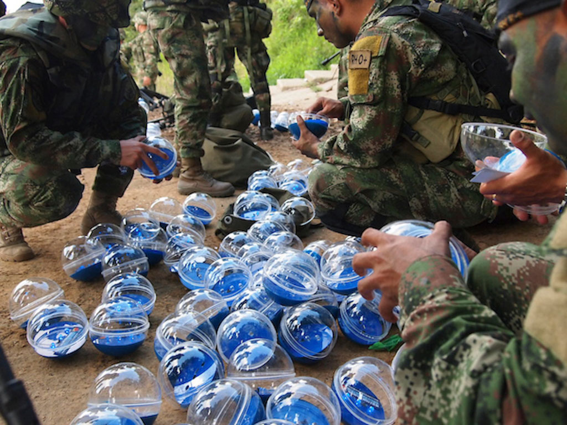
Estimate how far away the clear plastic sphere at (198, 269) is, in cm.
328.1
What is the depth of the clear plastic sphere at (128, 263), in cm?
330.1
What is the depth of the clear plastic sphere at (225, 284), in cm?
302.9
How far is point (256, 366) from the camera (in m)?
2.264
